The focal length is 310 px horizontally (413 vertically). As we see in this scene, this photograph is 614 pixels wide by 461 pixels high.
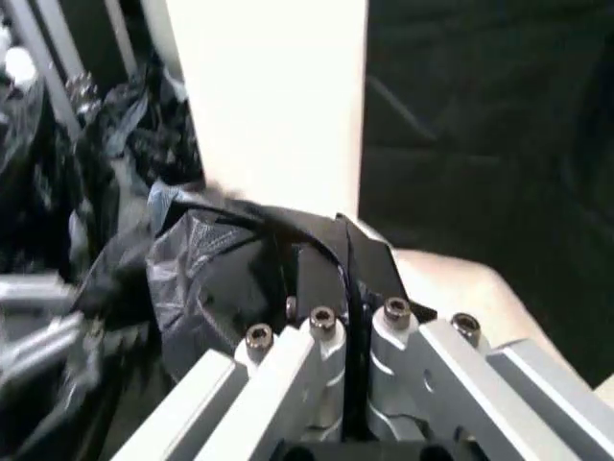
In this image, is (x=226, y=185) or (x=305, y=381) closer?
(x=305, y=381)

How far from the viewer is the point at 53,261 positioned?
2.003 ft

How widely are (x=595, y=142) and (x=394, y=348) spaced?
28.4 cm

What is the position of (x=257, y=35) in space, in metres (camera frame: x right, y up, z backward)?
(-0.069, 0.225, -0.477)

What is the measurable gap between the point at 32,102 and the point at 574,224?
0.93 m

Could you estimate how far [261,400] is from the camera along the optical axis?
0.06 meters

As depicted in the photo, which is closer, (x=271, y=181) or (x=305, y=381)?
(x=305, y=381)

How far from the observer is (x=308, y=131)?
49.5 cm

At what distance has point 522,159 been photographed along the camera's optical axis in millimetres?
308

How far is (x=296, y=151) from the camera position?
0.53m

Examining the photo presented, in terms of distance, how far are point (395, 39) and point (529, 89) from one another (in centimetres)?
12.3

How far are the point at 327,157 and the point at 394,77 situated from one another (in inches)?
7.57

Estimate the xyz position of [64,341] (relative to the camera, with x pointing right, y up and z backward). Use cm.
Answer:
(-12.5, -4.3, -16.2)

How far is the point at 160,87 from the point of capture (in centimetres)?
101.2

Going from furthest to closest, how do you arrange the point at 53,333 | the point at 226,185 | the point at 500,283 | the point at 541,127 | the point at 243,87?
the point at 226,185 > the point at 243,87 > the point at 500,283 > the point at 541,127 > the point at 53,333

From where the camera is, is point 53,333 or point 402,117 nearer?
point 53,333

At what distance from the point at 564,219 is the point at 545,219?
0.02 meters

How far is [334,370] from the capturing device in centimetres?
8.4

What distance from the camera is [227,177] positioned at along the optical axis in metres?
0.71

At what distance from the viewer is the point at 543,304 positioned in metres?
0.33

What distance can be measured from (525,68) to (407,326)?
276mm

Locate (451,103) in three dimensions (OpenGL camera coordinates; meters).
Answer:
(0.148, 0.095, -0.310)

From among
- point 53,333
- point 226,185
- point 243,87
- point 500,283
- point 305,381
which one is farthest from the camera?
point 226,185
